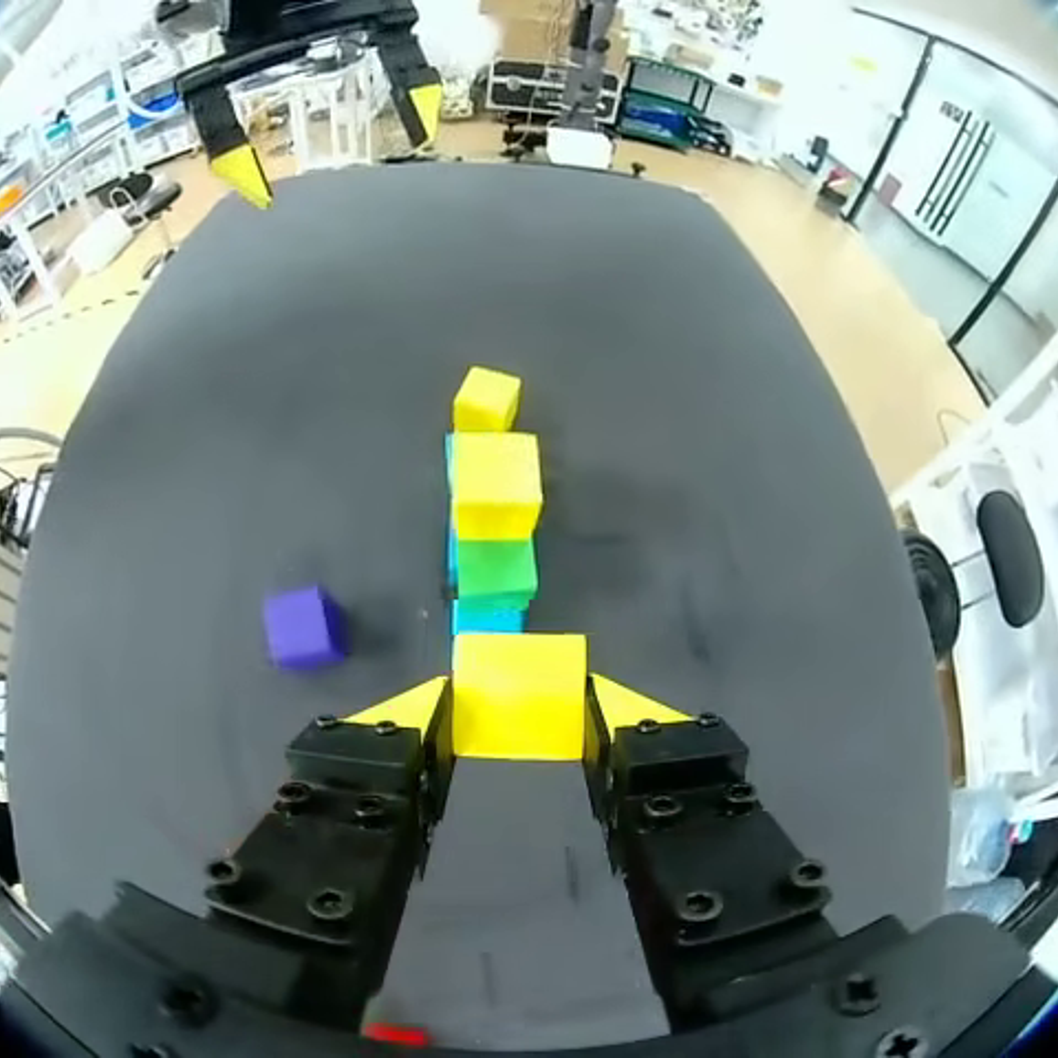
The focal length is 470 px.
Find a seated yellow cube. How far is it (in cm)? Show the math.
Location: (499, 497)
Endpoints: (452, 486), (541, 486)
Span in pixels = 541 - 452 = 89 px
Actual span ≈ 3.0 cm
Distance = focal length * actual span / span in pixels = 470 * 3.0 / 89 = 15.8 cm
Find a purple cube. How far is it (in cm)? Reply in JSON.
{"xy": [307, 638], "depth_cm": 18.0}
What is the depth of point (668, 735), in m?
0.073
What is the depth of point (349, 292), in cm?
32.8
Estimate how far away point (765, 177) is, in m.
2.805
